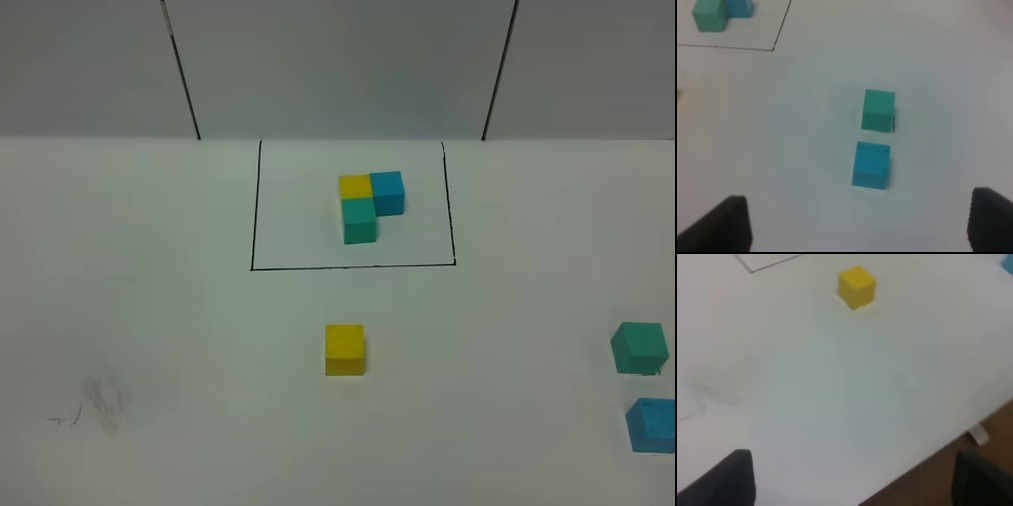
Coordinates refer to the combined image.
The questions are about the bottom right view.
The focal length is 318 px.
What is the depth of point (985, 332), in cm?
44.6
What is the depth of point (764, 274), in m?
0.49
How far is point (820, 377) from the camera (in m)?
0.39
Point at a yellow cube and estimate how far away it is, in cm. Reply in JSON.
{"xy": [856, 286], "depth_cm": 44.6}
